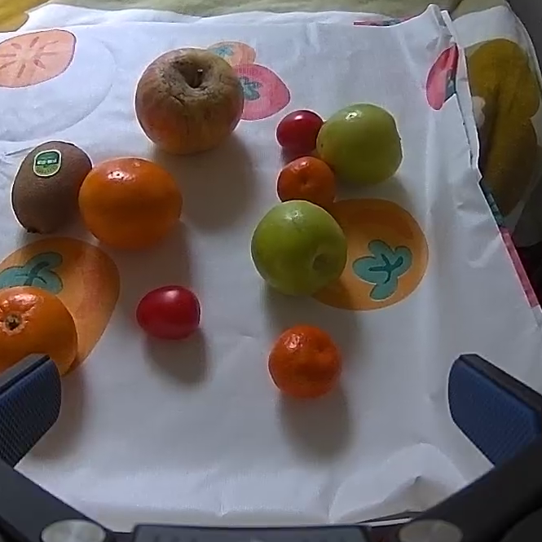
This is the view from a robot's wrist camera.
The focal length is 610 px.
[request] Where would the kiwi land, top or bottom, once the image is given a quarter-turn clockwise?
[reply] top
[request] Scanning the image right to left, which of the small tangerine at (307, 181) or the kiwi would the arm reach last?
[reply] the kiwi
